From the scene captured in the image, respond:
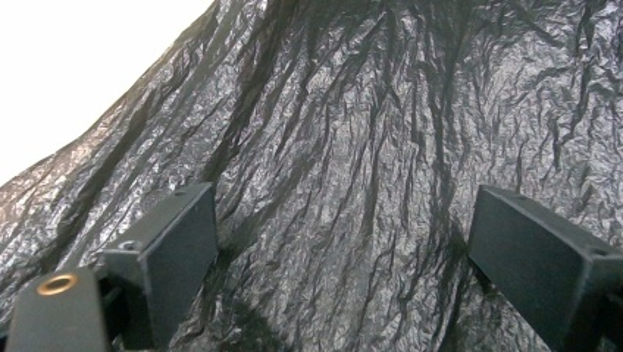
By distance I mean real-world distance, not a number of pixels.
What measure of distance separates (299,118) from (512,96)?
0.089m

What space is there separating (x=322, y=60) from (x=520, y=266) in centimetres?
10.7

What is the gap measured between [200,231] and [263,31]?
0.338ft

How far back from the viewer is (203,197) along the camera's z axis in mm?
78

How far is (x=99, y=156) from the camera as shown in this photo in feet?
0.383

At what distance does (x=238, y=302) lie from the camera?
98mm

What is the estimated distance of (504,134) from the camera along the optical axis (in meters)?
0.125

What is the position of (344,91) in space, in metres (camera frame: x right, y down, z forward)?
(0.014, -0.035, 0.134)

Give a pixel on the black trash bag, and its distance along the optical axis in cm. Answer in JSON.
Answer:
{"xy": [353, 147], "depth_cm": 12.4}

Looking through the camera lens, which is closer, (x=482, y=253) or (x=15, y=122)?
(x=482, y=253)

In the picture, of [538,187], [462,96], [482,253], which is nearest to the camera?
[482,253]

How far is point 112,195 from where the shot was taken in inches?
4.49

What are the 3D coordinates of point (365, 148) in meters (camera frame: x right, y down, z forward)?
(0.021, -0.010, 0.124)

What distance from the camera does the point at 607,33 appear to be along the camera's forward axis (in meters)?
0.142

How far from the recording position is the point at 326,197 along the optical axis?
11.6cm

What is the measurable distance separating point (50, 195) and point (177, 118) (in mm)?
50

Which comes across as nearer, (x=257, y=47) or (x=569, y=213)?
(x=569, y=213)

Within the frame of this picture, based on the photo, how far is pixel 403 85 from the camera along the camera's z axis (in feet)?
0.441
